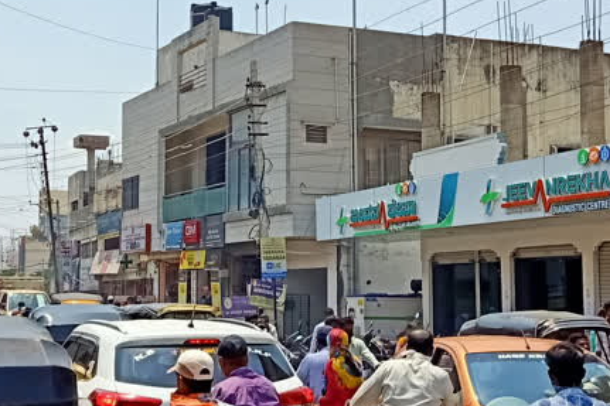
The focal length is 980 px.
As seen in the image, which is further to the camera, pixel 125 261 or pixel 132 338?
pixel 125 261

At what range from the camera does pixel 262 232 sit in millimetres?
29707

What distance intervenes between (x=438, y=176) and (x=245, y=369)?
16391 millimetres

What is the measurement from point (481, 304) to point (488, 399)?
15.1 metres

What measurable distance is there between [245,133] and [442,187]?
1241 centimetres

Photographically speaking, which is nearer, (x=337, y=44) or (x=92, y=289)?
(x=337, y=44)

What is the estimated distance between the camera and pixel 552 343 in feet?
27.9

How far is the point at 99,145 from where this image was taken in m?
64.8

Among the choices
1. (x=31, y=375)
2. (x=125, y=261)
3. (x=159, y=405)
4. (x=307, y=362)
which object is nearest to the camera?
(x=31, y=375)

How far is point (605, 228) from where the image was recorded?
62.4ft

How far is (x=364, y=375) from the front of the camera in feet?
35.7

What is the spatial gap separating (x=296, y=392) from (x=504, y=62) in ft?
81.7

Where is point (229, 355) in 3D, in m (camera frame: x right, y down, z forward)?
(-0.44, 0.90, 5.77)

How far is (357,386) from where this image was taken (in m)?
9.40

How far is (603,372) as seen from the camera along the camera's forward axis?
8.46 meters

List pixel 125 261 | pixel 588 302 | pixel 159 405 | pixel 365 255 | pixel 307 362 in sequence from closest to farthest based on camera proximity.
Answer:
1. pixel 159 405
2. pixel 307 362
3. pixel 588 302
4. pixel 365 255
5. pixel 125 261

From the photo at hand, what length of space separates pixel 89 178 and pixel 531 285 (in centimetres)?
4254

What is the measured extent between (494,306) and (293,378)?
15024mm

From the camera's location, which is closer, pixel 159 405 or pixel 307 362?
pixel 159 405

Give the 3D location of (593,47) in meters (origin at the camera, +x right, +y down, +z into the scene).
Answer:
(7.19, -3.89, 25.02)

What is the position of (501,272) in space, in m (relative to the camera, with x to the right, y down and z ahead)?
(4.27, 1.51, 21.72)

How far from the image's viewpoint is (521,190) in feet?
60.3

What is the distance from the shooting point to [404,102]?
100.0ft
